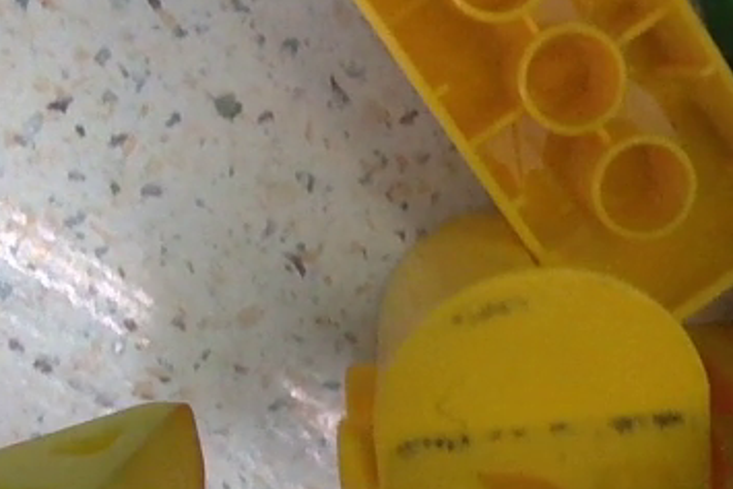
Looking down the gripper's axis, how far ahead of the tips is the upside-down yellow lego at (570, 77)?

22 mm

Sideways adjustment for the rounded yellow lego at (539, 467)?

Right by 8 mm

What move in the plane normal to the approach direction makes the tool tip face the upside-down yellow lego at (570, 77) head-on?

Right by 12 mm / up by 37 mm

